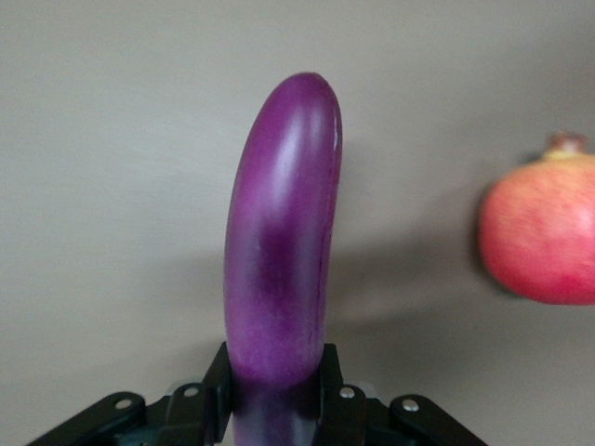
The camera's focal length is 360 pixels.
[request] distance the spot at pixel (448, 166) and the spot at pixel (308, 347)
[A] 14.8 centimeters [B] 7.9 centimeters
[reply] A
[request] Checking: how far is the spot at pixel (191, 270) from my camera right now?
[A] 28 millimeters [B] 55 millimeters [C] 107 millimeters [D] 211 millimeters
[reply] D
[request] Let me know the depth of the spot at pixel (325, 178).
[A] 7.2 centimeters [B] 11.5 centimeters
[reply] B
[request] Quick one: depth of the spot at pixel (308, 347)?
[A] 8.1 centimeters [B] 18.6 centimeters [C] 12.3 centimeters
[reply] C
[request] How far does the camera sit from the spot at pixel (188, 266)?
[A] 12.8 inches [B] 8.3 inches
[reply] B
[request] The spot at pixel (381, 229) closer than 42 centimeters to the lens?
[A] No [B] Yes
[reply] B
